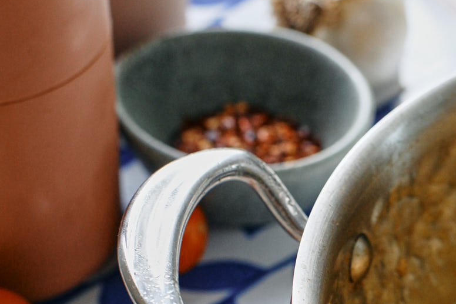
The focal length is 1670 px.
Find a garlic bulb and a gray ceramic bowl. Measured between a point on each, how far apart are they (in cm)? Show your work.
Garlic bulb: pixel (348, 9), depth ≈ 62.5 cm
Gray ceramic bowl: pixel (254, 80), depth ≈ 61.9 cm
Offset across the image ≈ 4.4 cm
Depth offset = 62.5 - 61.9 = 0.6 cm
Total distance = √(offset across the image² + depth offset²) = √(4.4² + 0.6²) = 4.4 cm
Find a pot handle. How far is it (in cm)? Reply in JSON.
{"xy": [161, 277], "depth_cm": 42.2}
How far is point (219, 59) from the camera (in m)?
0.61
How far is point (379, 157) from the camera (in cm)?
47.4
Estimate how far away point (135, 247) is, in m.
0.42
